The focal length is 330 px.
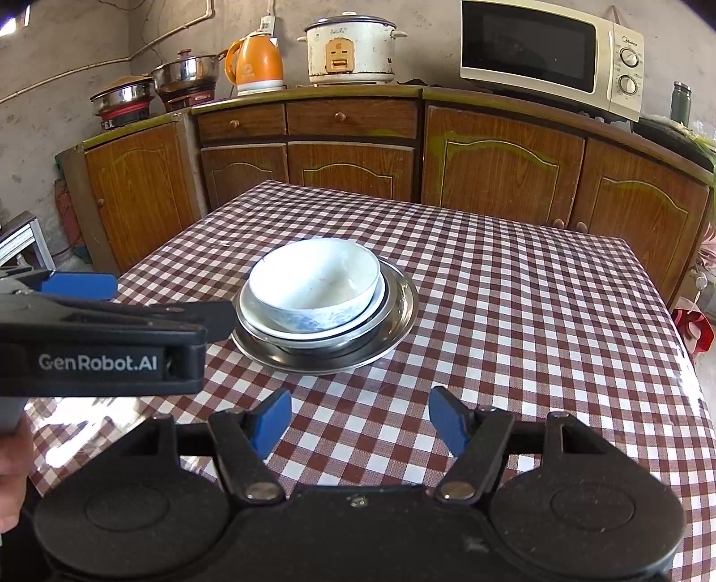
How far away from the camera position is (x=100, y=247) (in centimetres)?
110.0

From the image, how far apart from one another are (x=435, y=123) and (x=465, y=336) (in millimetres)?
560

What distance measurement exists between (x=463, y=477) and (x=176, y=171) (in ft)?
4.15

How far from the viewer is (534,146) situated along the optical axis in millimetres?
601

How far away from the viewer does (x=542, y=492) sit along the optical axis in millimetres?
52

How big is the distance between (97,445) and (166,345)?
0.30 meters

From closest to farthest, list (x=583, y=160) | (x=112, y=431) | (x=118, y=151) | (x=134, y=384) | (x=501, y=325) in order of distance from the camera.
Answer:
(x=134, y=384) → (x=112, y=431) → (x=501, y=325) → (x=583, y=160) → (x=118, y=151)

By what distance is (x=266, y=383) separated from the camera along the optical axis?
32.3 cm

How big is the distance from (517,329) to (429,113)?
0.56 metres

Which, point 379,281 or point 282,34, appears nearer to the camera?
point 379,281

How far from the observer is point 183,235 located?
1.856ft

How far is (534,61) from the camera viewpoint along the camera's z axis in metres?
0.53

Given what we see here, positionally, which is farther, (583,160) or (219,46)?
(219,46)

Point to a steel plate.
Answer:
(398, 309)

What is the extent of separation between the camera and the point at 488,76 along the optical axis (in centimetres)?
60.4

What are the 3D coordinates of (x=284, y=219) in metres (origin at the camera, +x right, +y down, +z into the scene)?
(-0.145, -0.183, 0.618)

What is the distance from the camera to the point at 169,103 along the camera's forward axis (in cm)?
97.7

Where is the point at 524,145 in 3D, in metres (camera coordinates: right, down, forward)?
(0.367, -0.375, 0.611)
